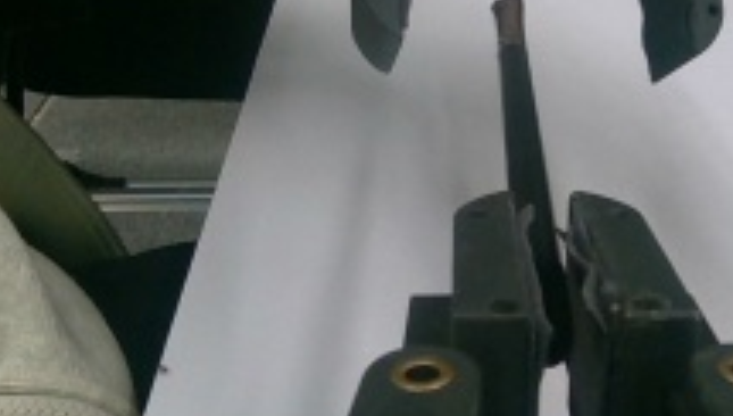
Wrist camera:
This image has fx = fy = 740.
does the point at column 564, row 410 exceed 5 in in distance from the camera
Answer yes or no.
yes
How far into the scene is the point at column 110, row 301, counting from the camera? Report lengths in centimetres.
40 cm
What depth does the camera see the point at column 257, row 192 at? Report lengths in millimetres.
282 mm
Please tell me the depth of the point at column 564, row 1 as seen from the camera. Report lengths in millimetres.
439 mm
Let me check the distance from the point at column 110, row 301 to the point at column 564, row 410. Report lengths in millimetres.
277 mm
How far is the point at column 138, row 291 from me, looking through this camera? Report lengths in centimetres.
41 cm
